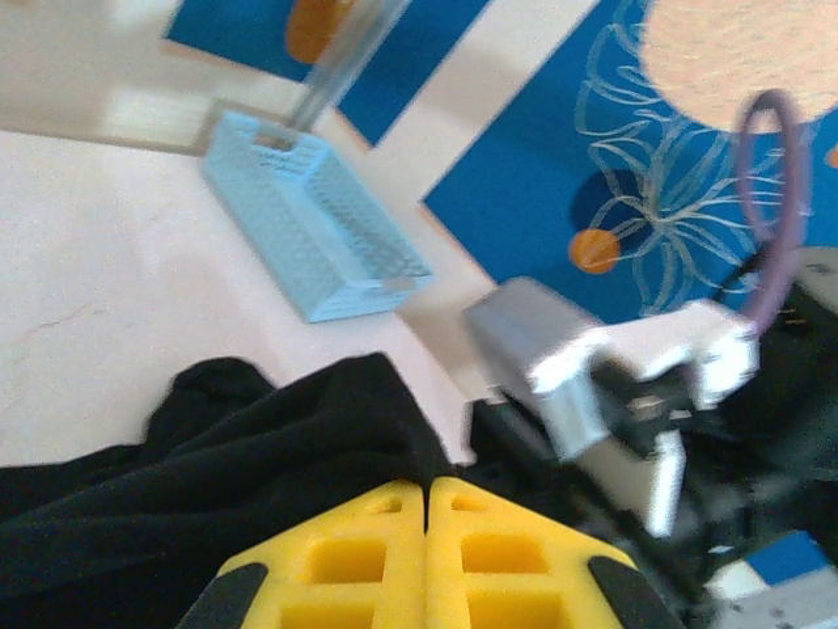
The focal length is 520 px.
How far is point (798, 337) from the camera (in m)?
0.158
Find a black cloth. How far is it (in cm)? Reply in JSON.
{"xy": [335, 439], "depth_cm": 10.3}
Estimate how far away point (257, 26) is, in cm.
62.7
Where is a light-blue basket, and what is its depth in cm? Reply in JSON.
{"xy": [330, 228], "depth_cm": 79.6}
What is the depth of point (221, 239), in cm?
60.2
